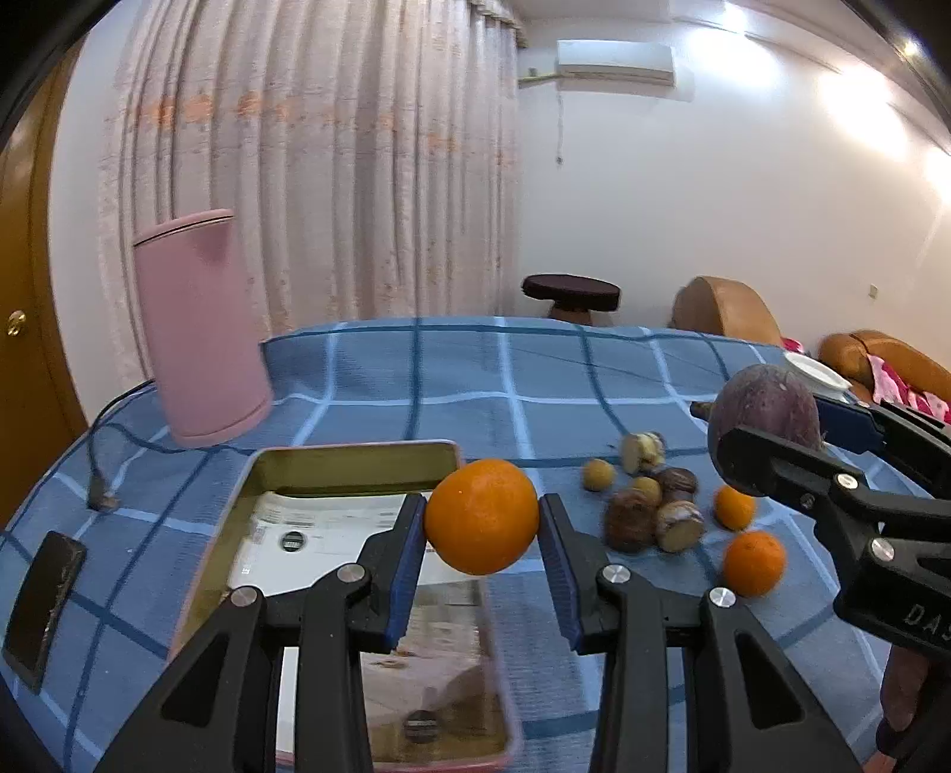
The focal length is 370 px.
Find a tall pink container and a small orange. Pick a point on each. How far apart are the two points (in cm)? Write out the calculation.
Tall pink container: pixel (213, 382), depth ≈ 28.6 cm
Small orange: pixel (480, 521), depth ≈ 10.0 cm
Offset across the image ≈ 26.5 cm
Depth offset = 28.6 - 10.0 = 18.6 cm
Straight-line distance = sqrt(offset across the image^2 + depth offset^2) = sqrt(26.5^2 + 18.6^2) = 32.4 cm
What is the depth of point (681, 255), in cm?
208.4
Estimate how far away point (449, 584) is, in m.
0.20
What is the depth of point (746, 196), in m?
1.65
